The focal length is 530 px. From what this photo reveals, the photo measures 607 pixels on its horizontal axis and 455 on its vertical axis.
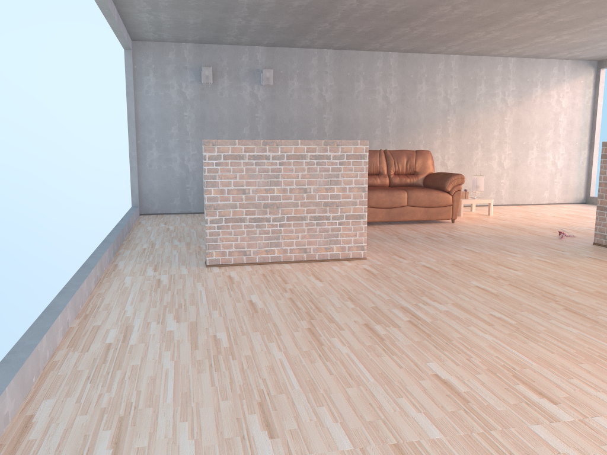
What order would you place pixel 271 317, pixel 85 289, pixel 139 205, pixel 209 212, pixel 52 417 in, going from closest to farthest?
1. pixel 52 417
2. pixel 271 317
3. pixel 85 289
4. pixel 209 212
5. pixel 139 205

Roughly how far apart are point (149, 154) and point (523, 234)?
5169 millimetres

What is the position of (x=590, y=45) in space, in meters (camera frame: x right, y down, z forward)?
(4.21, -2.66, 7.70)

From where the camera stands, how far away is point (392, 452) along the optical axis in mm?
1736

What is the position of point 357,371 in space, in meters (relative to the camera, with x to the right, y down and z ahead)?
(0.24, 0.65, 2.37)

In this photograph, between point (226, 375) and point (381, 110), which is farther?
point (381, 110)

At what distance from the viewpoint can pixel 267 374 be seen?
2.33 metres

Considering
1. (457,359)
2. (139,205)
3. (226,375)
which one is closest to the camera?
(226,375)

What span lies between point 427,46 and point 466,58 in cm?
111

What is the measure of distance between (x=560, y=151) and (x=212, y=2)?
666cm

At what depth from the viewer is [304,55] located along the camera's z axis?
7.94 metres

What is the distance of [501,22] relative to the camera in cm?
628

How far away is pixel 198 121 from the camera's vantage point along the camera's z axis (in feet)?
25.4

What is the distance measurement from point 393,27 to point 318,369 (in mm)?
5308

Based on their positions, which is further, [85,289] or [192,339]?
[85,289]

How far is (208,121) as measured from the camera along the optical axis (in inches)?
306

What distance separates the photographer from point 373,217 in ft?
22.0

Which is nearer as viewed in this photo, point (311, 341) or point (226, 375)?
point (226, 375)

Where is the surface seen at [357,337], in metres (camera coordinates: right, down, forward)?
(0.29, 0.58, 2.79)

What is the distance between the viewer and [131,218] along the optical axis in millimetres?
6521

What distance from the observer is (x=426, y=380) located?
7.46ft

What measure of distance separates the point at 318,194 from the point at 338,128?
3.92 m

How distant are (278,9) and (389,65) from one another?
3.06m
